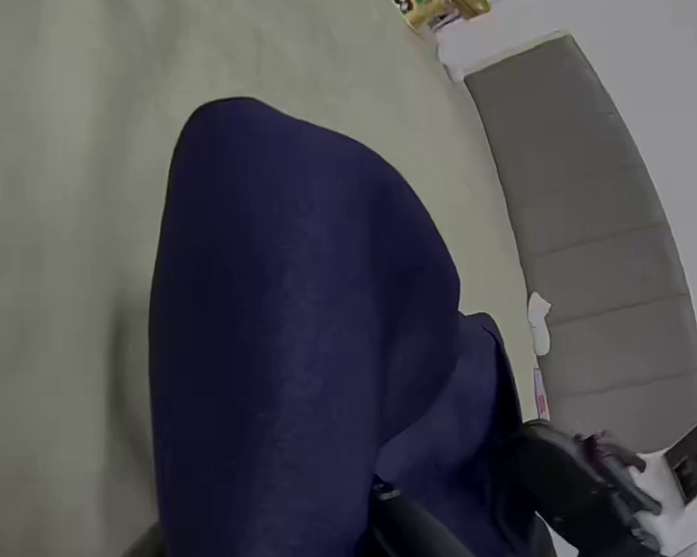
How far is the surface at <624, 360> from the surface at <563, 466> in cm? Format: JSON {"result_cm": 69.0}
What is the direct line distance between the surface at <605, 361> and the surface at <40, 119> in cm? Format: JSON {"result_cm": 90.8}
Which sits closer to the camera, the surface at <40, 119> or the surface at <630, 253>, in this frame? Format: JSON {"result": "surface at <40, 119>"}
Depth of the surface at <595, 496> from the viewer in cm? Format: JSON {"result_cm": 15.3}
